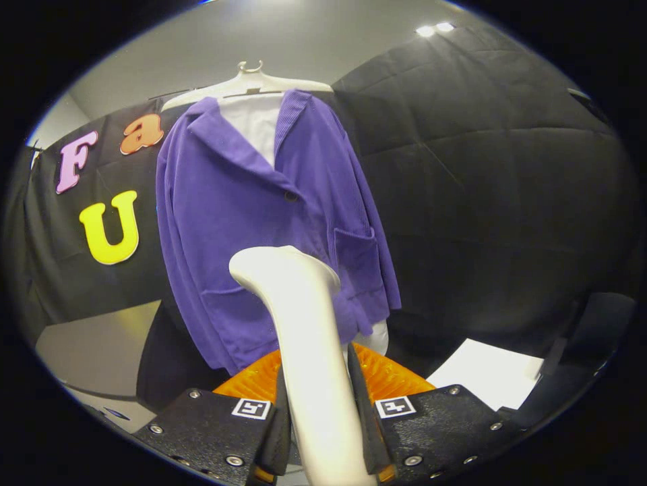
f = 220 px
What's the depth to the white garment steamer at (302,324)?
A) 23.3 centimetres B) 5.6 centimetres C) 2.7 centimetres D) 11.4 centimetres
D

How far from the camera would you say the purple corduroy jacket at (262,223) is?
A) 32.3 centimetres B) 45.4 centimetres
A

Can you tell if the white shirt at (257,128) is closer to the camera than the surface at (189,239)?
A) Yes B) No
B

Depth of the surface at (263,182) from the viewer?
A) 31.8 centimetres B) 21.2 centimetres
A

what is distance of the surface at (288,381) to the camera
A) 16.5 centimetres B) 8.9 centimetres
B

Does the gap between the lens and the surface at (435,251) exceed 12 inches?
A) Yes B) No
A

